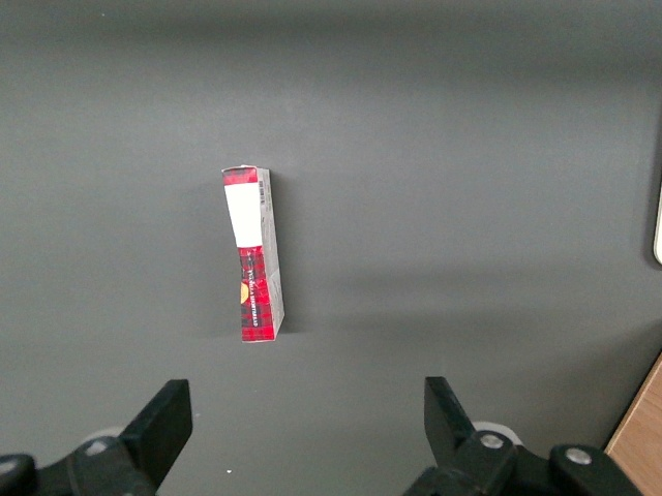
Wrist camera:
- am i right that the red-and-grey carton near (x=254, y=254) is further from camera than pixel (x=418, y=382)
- No.
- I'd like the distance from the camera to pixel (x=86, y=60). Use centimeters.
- About 48.3 centimeters from the camera.
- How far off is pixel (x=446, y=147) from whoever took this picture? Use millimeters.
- Close to 505 millimeters.
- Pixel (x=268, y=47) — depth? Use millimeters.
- Estimated at 481 millimeters.
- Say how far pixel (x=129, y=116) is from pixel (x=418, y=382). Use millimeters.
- Around 536 millimeters, point to point.
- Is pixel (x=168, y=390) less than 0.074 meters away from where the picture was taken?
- No.
